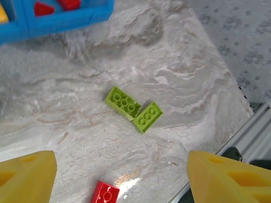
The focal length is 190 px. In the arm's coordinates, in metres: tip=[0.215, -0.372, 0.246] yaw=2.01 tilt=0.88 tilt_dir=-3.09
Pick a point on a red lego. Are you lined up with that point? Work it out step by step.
Red lego: pixel (106, 195)
Spot straight below the gripper: (58, 159)
Gap right in the image ≈ 0.071 m
Gap up in the image ≈ -0.050 m
Image right, in the arm's axes = (cos(yaw), sin(yaw)) = (cos(2.01), sin(2.01)) = (-0.425, 0.905)
Image up, in the arm's axes = (-sin(yaw), cos(yaw)) = (-0.905, -0.425)
Move = gap right * image right + gap up * image up = 0.071 * (-0.425, 0.905) + (-0.050) * (-0.905, -0.425) = (0.015, 0.086) m
Target = tip + move = (0.215, -0.372) + (0.015, 0.086) = (0.230, -0.286) m
Distance to move = sqrt(0.015^2 + 0.086^2) = 0.087 m
Lined up (within 0.02 m)? 0.087 >= 0.02, so no
